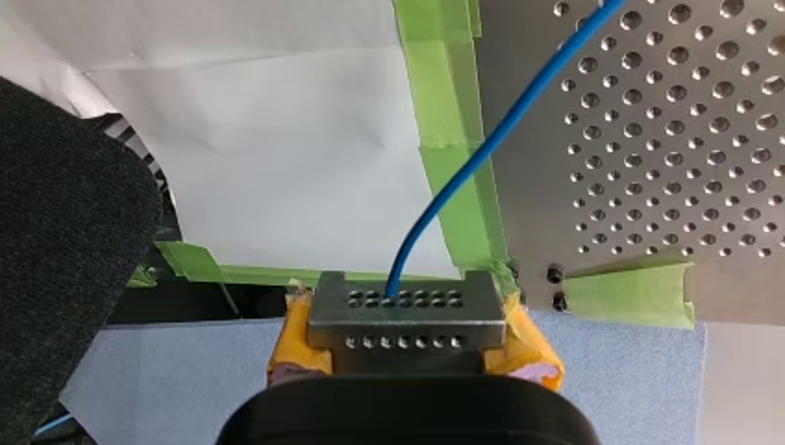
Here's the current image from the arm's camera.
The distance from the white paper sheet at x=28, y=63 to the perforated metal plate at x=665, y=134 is 45.4 centimeters.
